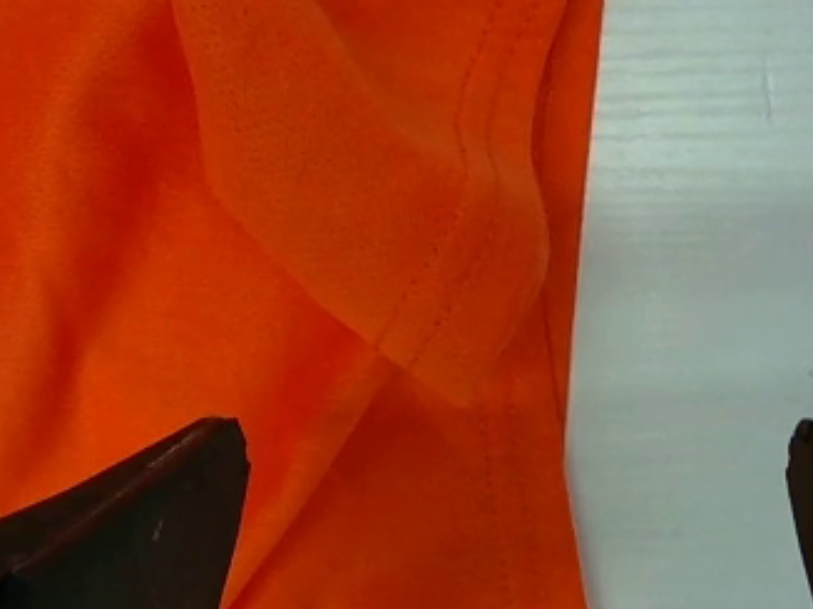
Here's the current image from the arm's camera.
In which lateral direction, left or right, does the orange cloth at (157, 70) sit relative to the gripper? left
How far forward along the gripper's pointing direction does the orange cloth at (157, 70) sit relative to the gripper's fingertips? 65 mm
